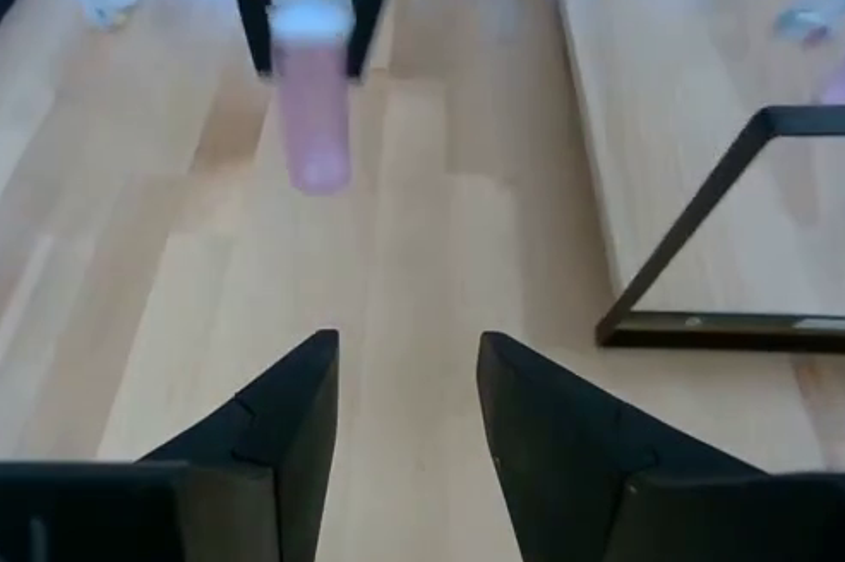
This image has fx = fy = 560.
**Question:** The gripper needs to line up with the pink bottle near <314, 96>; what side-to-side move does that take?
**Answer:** 24 mm to the left

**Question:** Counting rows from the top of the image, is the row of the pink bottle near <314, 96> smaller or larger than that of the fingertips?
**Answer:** smaller

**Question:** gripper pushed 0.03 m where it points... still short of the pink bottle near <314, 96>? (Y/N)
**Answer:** Y

